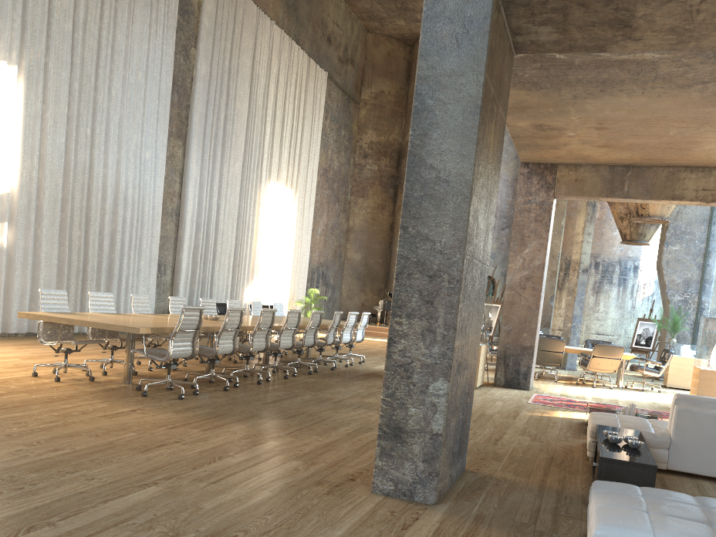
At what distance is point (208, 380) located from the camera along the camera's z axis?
29.0 feet

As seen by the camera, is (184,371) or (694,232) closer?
(184,371)

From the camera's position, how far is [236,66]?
59.5ft

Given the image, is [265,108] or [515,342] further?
[265,108]

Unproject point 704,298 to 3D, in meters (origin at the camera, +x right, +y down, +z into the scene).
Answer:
(11.83, 1.07, 23.48)

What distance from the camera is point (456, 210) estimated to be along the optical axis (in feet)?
14.4

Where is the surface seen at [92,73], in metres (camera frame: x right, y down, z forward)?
(-4.94, -3.59, 13.07)

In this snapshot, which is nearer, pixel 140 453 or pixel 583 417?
pixel 140 453

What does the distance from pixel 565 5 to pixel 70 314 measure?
19.9 ft

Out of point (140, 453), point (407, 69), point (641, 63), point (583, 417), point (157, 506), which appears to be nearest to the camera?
point (157, 506)

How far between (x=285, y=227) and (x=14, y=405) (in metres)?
15.7

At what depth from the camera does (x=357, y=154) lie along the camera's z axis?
2754 centimetres

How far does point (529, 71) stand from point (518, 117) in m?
1.76

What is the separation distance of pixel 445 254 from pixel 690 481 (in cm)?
331

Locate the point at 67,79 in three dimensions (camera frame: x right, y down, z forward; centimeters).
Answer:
(-517, -334, 1247)

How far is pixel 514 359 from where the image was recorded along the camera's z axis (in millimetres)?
11668

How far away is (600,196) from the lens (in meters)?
11.4

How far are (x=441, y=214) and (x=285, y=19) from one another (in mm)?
18060

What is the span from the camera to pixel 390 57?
91.8ft

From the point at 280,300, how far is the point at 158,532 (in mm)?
18381

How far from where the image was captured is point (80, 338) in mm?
12645

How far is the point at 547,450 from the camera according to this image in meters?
6.49

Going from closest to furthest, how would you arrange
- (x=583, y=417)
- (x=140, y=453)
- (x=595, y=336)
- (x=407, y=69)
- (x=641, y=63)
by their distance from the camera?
1. (x=140, y=453)
2. (x=641, y=63)
3. (x=583, y=417)
4. (x=595, y=336)
5. (x=407, y=69)
